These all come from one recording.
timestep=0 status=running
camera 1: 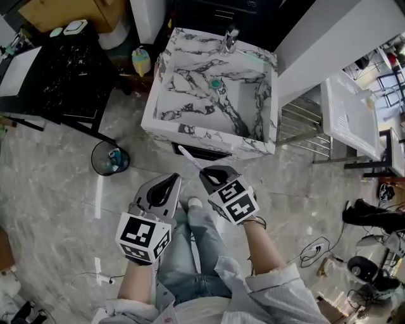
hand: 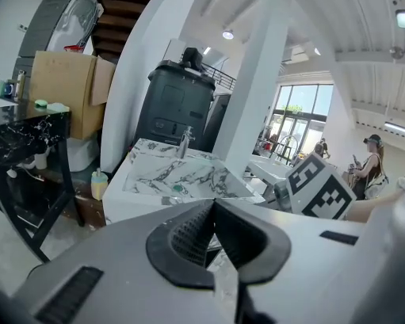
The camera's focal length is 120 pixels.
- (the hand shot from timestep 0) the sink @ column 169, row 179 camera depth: 61.8 cm
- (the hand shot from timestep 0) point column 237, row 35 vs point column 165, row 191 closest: point column 165, row 191
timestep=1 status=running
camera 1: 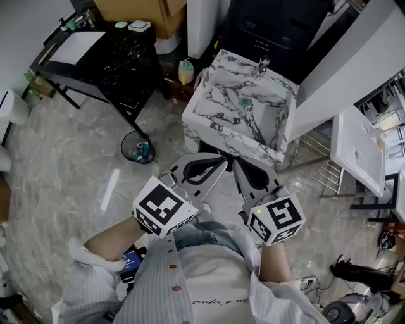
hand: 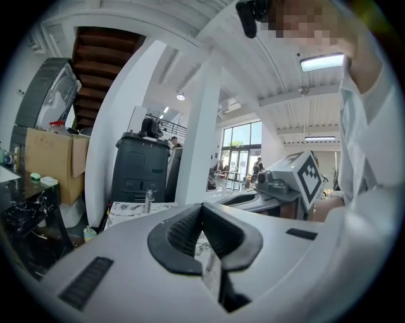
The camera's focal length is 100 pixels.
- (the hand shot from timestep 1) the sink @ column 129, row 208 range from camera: 49.0 cm
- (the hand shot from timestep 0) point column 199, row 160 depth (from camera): 67.2 cm
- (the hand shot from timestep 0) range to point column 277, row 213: 7.2 cm
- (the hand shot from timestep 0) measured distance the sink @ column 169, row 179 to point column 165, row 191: 8.5 cm
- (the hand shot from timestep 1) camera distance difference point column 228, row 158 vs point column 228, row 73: 540.4 cm
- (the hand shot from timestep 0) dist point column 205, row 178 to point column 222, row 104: 88.3 cm
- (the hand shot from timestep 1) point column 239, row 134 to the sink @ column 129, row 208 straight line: 712.2 cm
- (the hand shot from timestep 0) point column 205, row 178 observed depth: 68.4 cm
